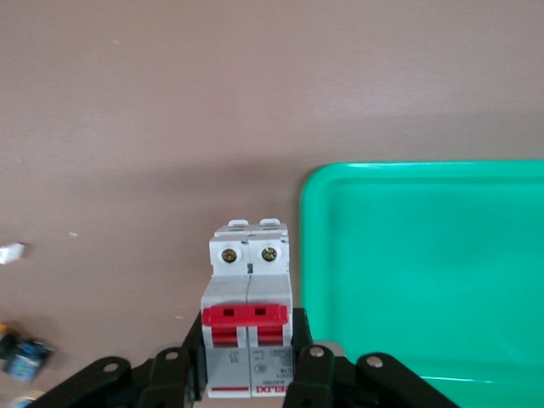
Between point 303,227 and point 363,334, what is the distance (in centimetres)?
14.6

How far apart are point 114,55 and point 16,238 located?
25.2cm

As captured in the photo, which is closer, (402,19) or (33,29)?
(402,19)

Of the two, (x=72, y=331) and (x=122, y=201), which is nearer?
(x=122, y=201)

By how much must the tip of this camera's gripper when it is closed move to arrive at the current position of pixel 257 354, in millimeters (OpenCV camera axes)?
(5, -1, -34)

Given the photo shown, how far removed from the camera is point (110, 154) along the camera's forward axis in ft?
1.173

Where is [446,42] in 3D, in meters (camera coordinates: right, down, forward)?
(0.156, -0.147, 0.293)

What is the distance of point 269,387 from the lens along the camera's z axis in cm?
13.2

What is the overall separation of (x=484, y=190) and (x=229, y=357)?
29.7 centimetres

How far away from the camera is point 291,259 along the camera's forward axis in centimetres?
35.4

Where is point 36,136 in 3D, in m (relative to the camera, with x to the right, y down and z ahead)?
(-0.267, -0.077, 0.365)

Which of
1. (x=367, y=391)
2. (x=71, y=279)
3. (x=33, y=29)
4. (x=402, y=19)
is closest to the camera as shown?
(x=367, y=391)

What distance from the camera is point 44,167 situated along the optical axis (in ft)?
1.219

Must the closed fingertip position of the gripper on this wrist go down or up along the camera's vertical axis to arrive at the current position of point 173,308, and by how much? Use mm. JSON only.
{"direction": "down", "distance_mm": 61}

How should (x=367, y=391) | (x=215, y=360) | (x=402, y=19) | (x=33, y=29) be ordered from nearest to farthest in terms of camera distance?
(x=367, y=391) < (x=215, y=360) < (x=402, y=19) < (x=33, y=29)

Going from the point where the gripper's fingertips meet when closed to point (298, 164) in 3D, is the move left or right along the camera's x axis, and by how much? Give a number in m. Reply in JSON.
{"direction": "right", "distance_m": 0.036}

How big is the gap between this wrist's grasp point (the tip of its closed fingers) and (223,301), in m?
0.042

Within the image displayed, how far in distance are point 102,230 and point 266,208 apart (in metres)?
0.194

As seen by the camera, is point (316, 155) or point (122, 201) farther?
point (122, 201)

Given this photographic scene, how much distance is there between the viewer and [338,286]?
1.161 ft

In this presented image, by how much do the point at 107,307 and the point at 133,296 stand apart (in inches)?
1.54

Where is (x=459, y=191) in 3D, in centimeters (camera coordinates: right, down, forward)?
(18.0, -1.3, 31.8)

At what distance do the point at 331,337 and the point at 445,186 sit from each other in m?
0.201

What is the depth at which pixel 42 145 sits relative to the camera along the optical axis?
1.202ft

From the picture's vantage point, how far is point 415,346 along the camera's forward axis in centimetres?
35.6

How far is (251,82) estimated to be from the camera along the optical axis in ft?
1.060

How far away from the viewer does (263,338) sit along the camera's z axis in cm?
12.8
